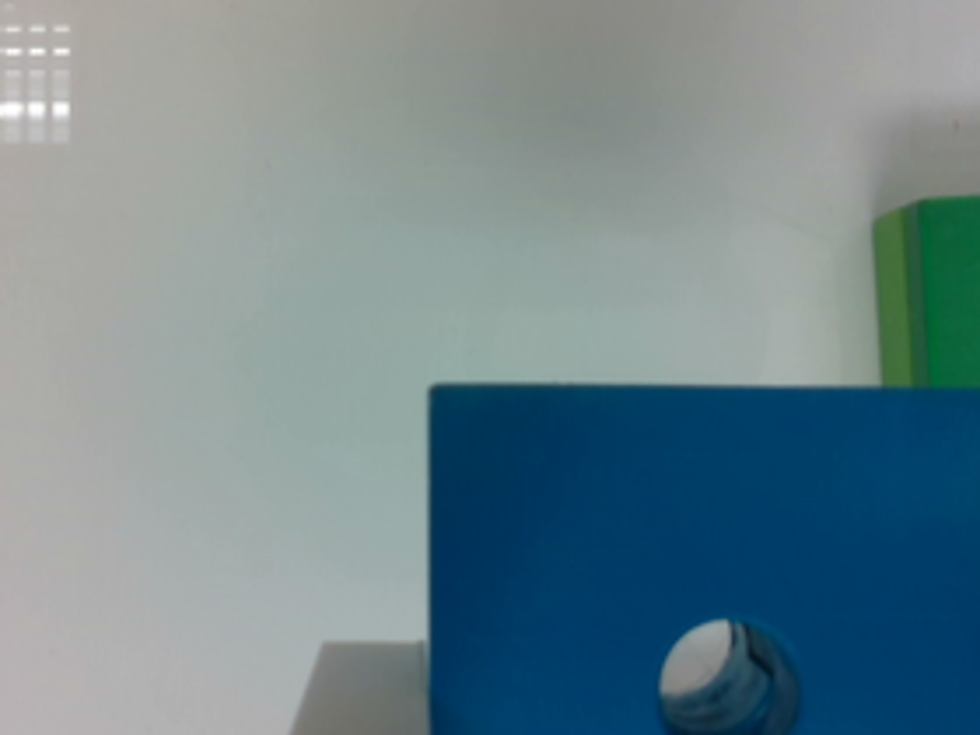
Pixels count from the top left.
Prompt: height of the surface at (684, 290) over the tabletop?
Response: 0.000 m

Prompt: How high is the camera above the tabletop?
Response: 0.277 m

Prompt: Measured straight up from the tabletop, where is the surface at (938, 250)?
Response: 0.029 m

